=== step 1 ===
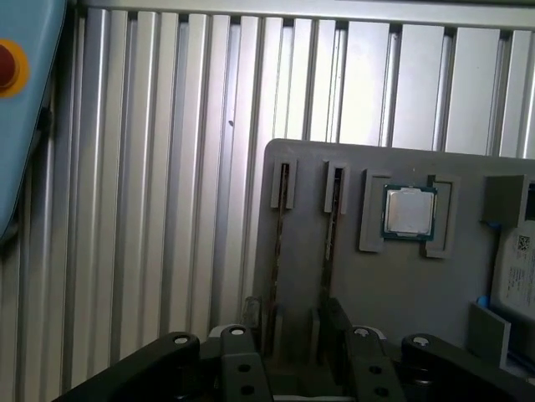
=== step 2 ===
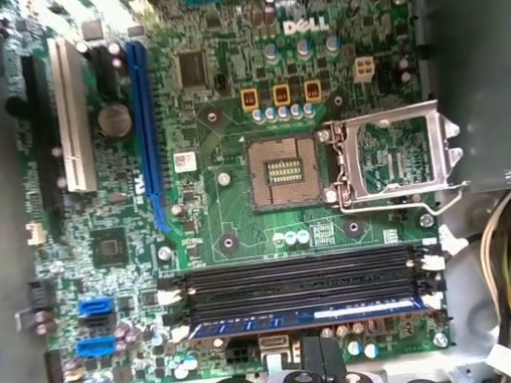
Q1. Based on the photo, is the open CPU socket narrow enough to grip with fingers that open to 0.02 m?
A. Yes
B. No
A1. B.

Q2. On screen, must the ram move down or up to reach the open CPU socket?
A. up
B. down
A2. A.

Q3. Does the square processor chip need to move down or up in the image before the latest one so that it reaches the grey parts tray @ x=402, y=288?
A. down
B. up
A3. A.

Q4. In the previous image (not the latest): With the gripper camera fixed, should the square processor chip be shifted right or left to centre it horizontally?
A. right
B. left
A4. B.

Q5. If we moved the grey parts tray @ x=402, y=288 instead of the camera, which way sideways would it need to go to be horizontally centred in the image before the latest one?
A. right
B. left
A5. B.

